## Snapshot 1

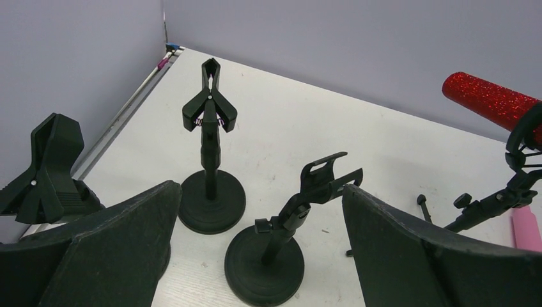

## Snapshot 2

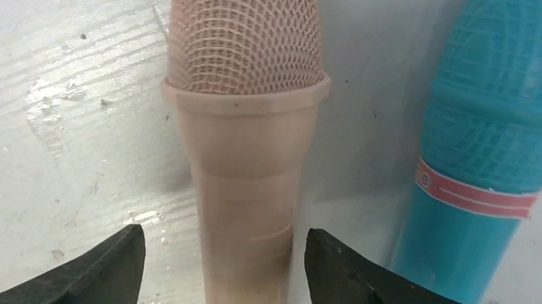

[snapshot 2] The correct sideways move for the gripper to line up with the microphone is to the right.
